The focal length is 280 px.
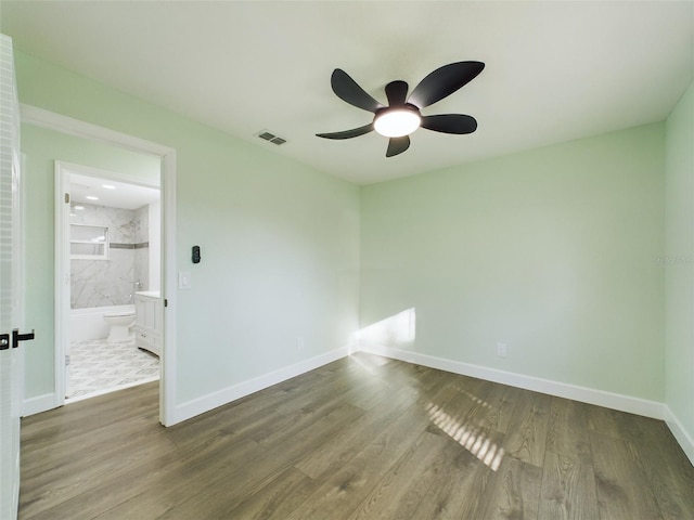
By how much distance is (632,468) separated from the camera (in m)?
1.75

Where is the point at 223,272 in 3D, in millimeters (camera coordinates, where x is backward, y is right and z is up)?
(-2568, -1123, -114)

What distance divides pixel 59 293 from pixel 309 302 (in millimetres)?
2320

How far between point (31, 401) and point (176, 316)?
4.78 feet

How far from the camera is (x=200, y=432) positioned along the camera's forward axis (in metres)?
2.12

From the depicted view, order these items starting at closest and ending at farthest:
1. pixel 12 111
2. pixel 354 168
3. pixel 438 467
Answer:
pixel 12 111
pixel 438 467
pixel 354 168

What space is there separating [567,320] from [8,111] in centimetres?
391

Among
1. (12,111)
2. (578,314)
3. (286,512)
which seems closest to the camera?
(12,111)

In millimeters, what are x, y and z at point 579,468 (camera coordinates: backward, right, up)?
(-1755, 1450, -1301)

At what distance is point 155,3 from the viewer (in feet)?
4.32

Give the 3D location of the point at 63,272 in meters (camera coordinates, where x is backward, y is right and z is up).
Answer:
(-2.58, -2.59, -0.11)

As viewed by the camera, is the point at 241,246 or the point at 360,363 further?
the point at 360,363

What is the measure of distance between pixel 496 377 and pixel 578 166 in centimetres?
225

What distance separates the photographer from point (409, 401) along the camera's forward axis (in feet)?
8.57

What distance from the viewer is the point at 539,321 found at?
2801 mm

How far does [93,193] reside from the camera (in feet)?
15.9

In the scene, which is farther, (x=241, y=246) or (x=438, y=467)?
(x=241, y=246)

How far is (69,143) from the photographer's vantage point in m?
2.64

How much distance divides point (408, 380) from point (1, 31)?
3.85 meters

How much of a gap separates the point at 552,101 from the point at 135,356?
532 centimetres

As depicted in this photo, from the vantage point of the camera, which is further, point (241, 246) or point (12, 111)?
point (241, 246)

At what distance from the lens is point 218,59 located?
1.66 meters

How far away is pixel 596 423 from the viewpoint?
2.26 metres
